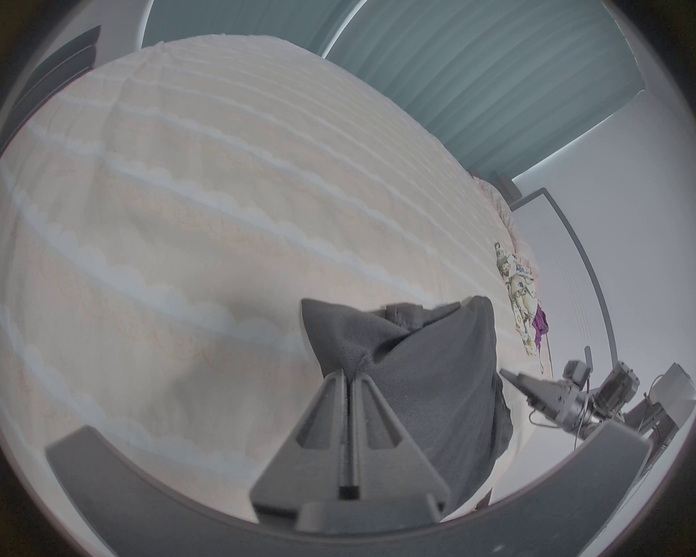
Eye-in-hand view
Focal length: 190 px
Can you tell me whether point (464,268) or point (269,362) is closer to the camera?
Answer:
Point (269,362).
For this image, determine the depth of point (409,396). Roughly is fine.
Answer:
5 in.
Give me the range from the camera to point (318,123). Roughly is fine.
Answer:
9 in.
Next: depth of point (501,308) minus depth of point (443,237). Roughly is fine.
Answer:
3 in.
